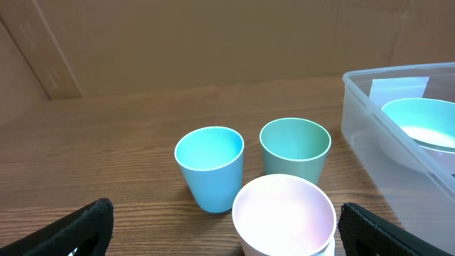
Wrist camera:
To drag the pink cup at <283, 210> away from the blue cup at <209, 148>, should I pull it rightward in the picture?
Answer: yes
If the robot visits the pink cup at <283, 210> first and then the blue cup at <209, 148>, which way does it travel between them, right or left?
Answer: left
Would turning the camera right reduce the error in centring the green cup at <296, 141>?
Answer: yes
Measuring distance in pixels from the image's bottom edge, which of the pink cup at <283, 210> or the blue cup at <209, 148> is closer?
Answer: the pink cup
